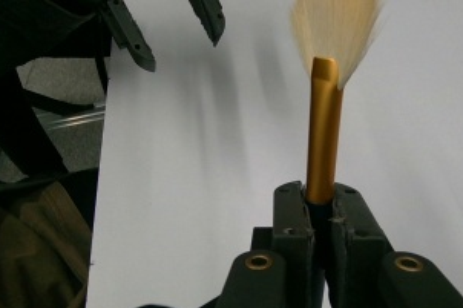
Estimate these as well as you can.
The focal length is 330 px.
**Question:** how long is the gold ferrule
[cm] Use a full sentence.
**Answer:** The longest measurement of the gold ferrule is around 3.8 cm.

